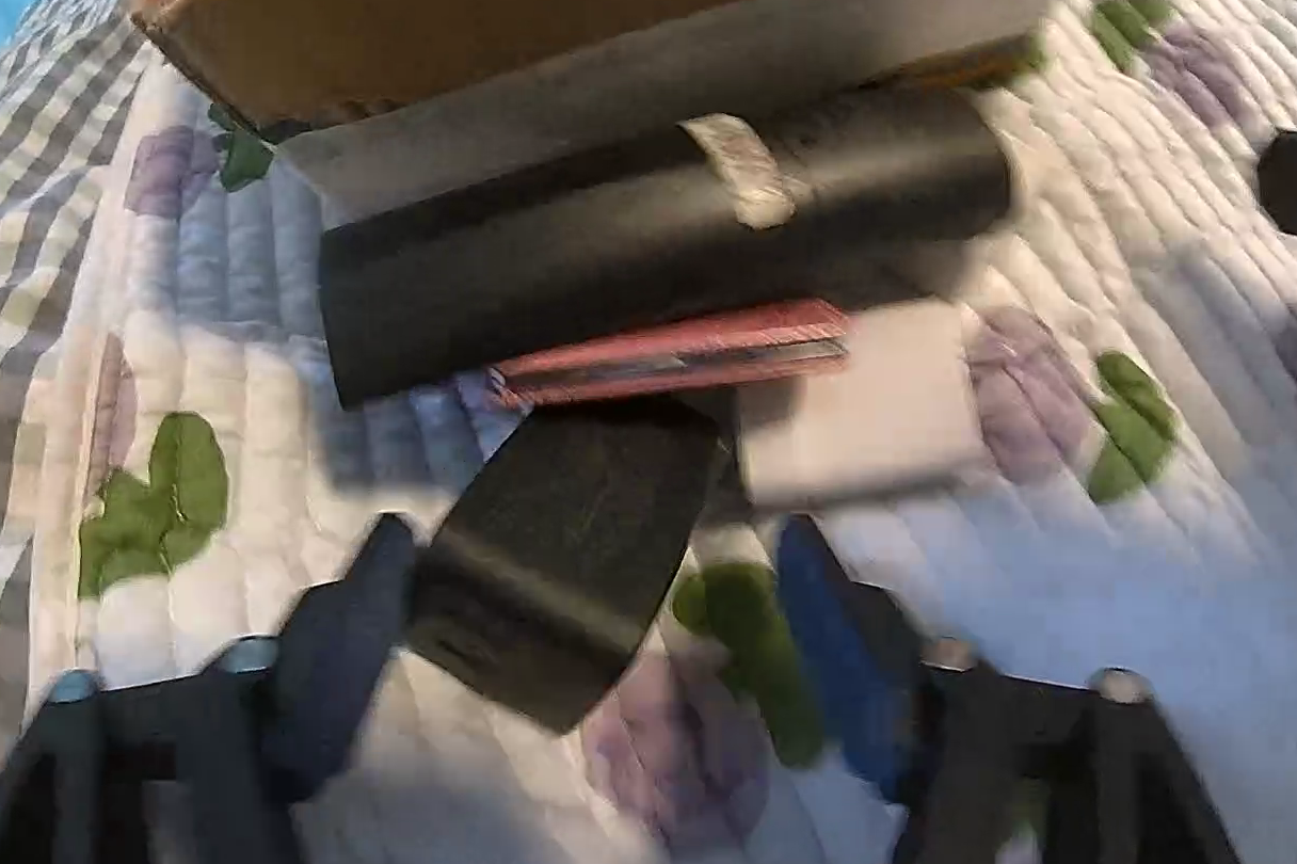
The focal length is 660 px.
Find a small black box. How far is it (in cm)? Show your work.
Position in the image: (567, 542)
Endpoints: (468, 488), (666, 595)
Size in pixels = √((666 − 468)² + (595 − 488)²) = 225 px
Actual size ≈ 3.7 cm
Distance from the camera = focal length × actual size / size in pixels = 660 × 3.7 / 225 = 10.9 cm
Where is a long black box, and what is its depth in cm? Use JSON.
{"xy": [662, 239], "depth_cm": 10.7}
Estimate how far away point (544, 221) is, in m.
0.109
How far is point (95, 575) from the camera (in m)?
0.087
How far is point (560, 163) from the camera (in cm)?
11.7
